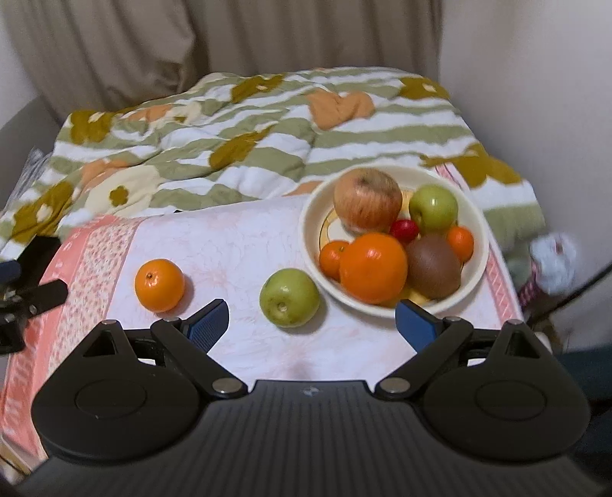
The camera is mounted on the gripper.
Treating the image as a 2D array with row 0 at the bottom, is the green apple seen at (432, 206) in a lower-numbered row than the green fruit seen at (290, 299)?
Options: yes | no
-> no
If this photo were flipped top-to-bottom, on which side of centre would the kiwi be: right or left?
Options: left | right
-> right
In OpenGL-style texture coordinates with v = 0 at the bottom of the image, which has the greater v, the green fruit seen at (290, 299) or the green apple?
Options: the green apple | the green fruit
-> the green apple
If this photo were mirrored horizontally, which would appear on the left, the green fruit seen at (290, 299) or the green apple?
Options: the green apple | the green fruit
-> the green apple
Between the claim that the green fruit seen at (290, 299) is further left than the green apple and the claim that the green apple is further left than the green fruit seen at (290, 299), which is correct, the second claim or the first claim?
Options: the first claim | the second claim
-> the first claim
If I poke the kiwi on its right side, will it slide toward the centre of the photo?
Options: no | yes
-> yes
